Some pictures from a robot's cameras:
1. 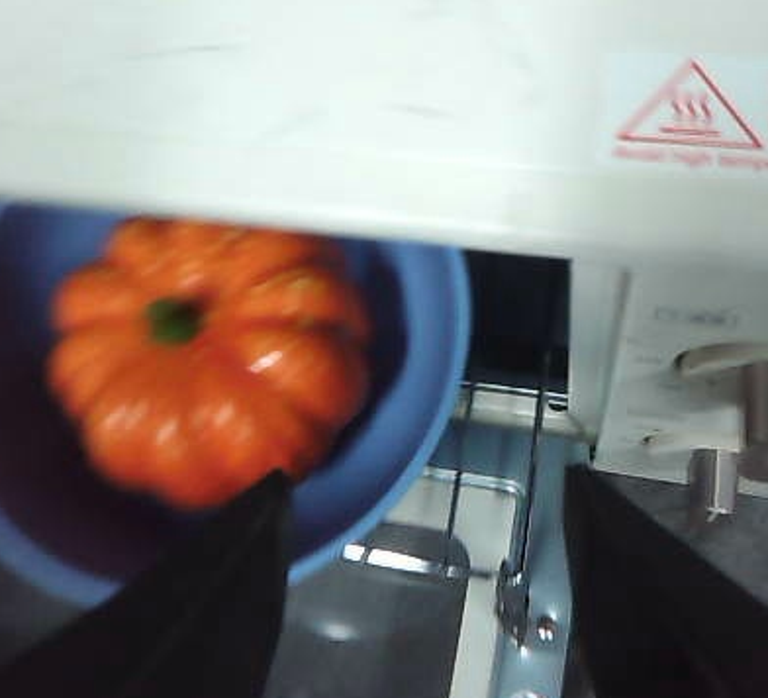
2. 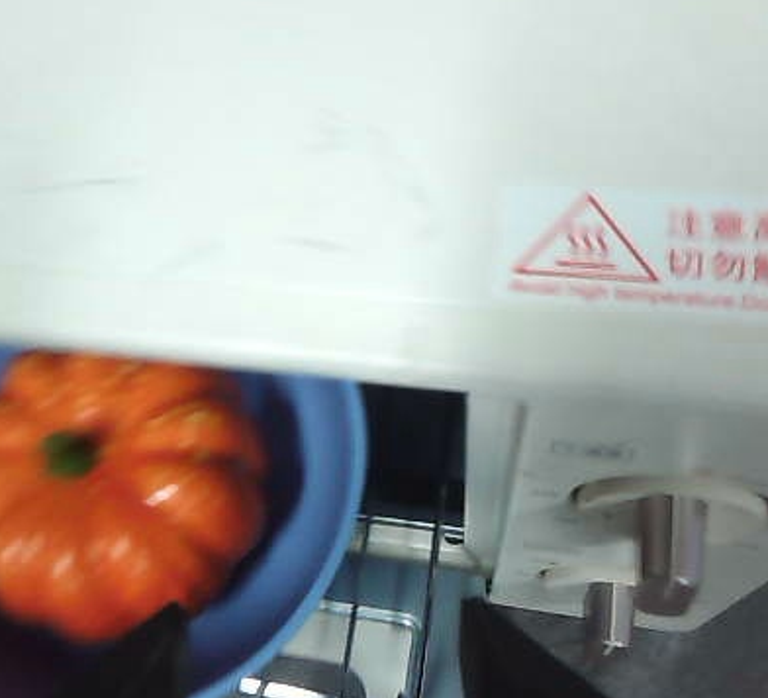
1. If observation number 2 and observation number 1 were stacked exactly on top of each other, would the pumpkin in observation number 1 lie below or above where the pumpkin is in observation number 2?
above
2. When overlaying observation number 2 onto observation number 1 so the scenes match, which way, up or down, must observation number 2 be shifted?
up
